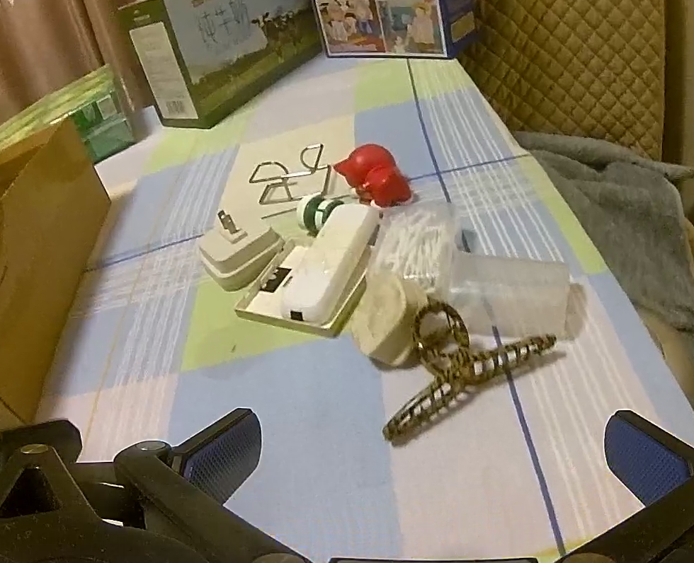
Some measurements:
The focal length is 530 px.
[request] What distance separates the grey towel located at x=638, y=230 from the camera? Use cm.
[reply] 70.7
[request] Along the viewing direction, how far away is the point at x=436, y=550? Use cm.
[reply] 23.2
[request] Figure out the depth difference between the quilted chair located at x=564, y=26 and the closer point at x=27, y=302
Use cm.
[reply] 33.3
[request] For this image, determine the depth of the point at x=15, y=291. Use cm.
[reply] 39.8
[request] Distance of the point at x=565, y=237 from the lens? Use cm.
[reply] 37.0
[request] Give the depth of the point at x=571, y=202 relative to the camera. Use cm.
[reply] 73.4
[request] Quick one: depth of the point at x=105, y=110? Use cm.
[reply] 70.4
